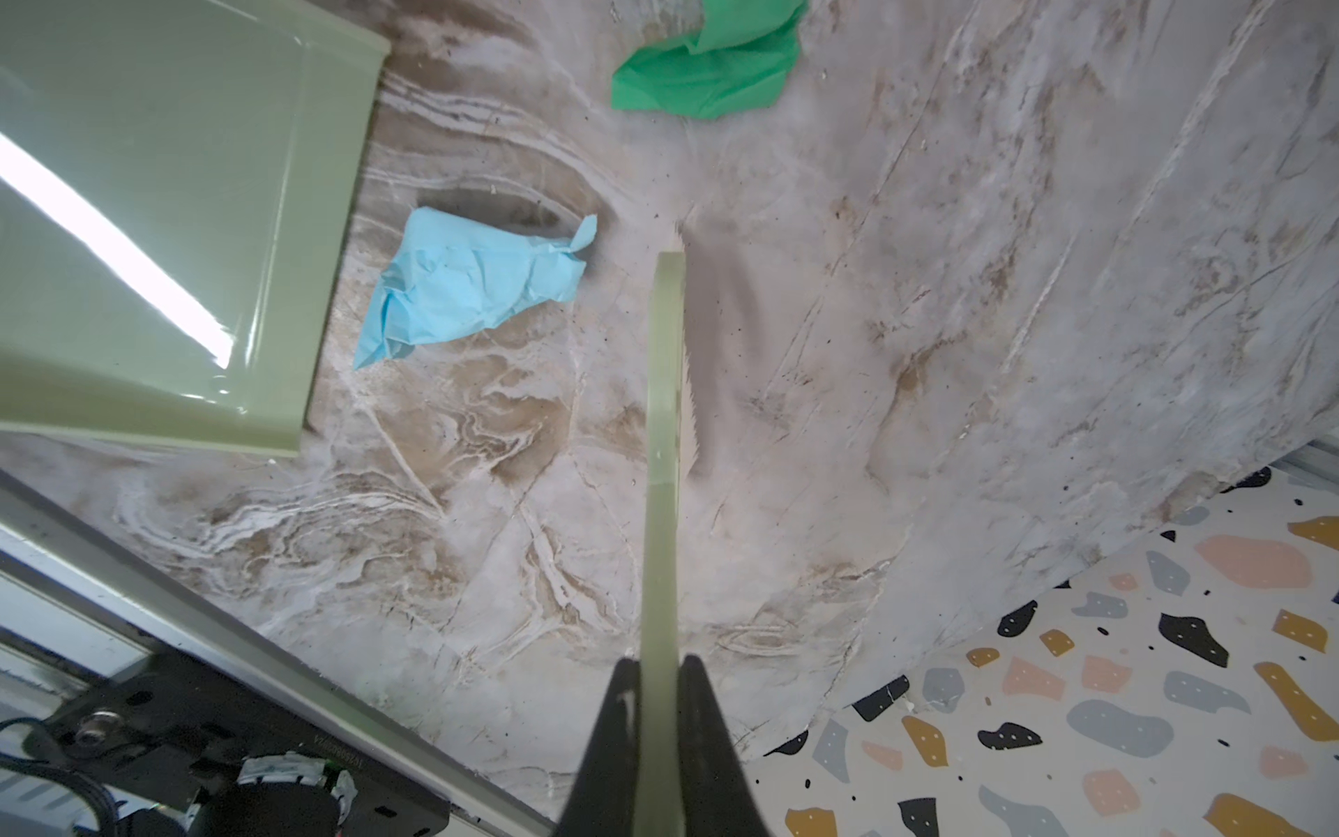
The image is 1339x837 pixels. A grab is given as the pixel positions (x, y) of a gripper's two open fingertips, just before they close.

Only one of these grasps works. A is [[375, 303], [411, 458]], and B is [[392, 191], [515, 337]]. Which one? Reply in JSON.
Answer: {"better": "B", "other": "finger_hits_object"}

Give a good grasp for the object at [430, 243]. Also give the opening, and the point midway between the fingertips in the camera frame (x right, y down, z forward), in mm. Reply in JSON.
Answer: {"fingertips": [[419, 164], [496, 352]], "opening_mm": 62, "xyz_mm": [-69, -48, 164]}

